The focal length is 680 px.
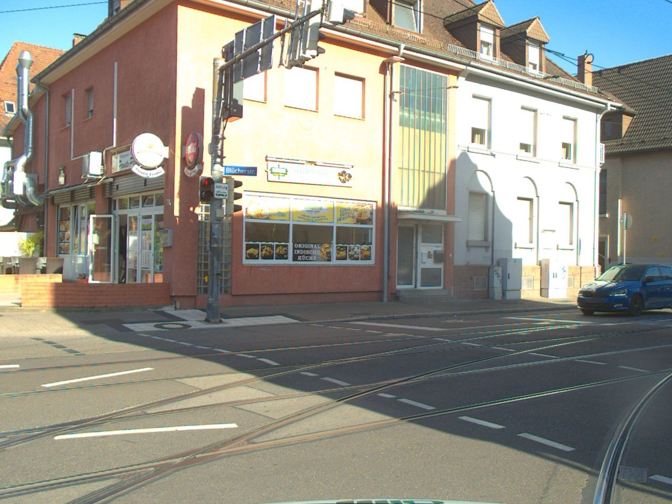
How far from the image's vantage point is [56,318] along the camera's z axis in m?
15.2

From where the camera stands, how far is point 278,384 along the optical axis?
7.93 m

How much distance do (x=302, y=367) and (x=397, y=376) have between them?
139 cm

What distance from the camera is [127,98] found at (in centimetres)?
1962

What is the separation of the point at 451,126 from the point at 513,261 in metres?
5.10

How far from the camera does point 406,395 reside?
7335mm

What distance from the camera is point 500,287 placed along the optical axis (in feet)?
77.6

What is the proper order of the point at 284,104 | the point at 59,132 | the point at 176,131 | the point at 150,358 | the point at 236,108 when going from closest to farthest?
the point at 150,358 → the point at 236,108 → the point at 176,131 → the point at 284,104 → the point at 59,132

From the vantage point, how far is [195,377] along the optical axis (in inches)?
328

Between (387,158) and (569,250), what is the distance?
10.8 m

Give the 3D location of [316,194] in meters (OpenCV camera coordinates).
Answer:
(-0.56, -1.56, 19.24)

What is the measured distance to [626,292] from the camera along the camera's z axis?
18.4 meters

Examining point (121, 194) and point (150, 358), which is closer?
point (150, 358)

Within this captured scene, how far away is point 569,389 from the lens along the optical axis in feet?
25.6

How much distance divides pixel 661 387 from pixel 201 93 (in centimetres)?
1285

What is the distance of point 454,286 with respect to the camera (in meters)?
22.6

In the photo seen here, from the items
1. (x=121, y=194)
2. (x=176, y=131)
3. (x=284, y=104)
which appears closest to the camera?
(x=176, y=131)

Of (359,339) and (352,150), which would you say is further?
(352,150)

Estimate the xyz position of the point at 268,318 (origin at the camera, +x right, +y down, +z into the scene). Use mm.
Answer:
(-1637, 1532, 16519)

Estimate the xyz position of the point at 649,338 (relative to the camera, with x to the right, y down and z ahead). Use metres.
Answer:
(5.93, 1.57, 12.68)

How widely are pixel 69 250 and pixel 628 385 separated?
2160 centimetres

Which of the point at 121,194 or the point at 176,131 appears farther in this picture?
the point at 121,194

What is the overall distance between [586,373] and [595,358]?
1.62 metres
